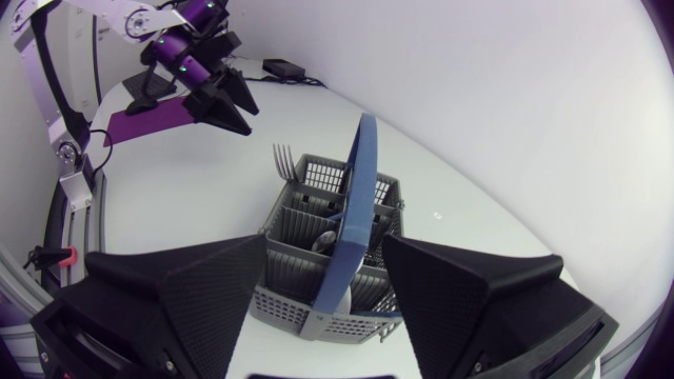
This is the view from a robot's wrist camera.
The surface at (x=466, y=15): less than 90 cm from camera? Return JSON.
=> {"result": true}
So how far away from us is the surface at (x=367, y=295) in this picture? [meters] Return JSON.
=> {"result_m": 0.236}
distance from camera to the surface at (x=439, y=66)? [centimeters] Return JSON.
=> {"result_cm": 63.7}
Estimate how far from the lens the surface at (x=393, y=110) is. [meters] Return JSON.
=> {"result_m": 0.825}
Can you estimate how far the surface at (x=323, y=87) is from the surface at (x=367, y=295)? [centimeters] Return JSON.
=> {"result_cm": 98.2}
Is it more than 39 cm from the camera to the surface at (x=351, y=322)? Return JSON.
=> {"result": false}
